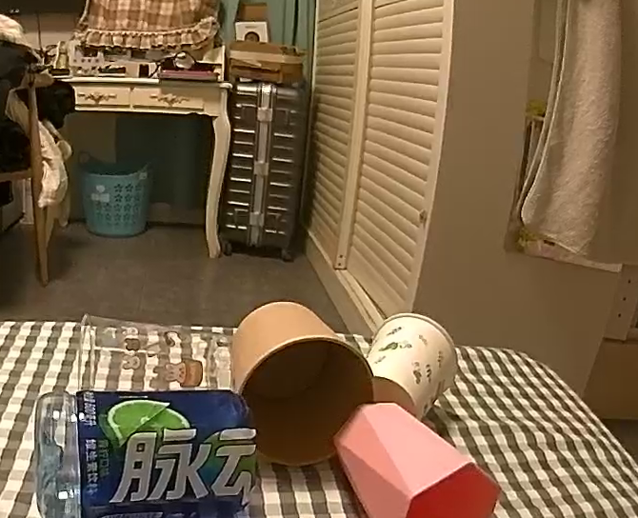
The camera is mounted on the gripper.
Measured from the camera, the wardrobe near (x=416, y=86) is 4.9 ft away.
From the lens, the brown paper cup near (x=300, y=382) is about 1.3 ft away.
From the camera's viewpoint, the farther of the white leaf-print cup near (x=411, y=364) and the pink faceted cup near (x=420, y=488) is the white leaf-print cup.
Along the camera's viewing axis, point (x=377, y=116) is 6.0 ft out.
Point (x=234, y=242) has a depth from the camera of 8.1 ft.
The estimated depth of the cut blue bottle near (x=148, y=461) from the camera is 0.8 ft.
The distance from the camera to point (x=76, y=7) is 7.6 ft.
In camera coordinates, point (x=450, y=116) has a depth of 4.0 ft.
